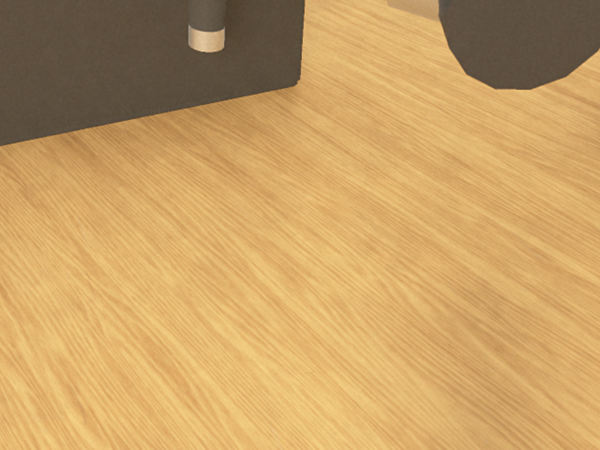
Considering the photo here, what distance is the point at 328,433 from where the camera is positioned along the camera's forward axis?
1.225ft

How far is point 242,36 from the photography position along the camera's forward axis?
0.601 metres

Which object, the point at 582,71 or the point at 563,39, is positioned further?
the point at 582,71

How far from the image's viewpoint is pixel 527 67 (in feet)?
1.169

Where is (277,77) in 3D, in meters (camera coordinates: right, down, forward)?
(-0.025, -0.161, 0.657)

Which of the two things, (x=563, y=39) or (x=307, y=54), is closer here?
(x=563, y=39)

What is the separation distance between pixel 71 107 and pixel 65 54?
60 mm

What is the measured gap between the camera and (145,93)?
61.1 centimetres

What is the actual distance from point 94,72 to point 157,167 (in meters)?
0.106

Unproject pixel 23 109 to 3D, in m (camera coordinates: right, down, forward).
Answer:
(-0.259, -0.109, 0.575)

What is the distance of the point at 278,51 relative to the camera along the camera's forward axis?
2.071ft

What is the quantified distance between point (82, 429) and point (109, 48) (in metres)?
0.344

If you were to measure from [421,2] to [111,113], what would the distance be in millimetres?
359

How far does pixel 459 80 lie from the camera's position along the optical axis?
68.7cm

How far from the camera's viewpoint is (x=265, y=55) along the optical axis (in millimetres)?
630

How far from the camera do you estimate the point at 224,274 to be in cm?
47.2

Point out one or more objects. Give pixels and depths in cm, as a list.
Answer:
- laptop (105, 59): 56.6 cm
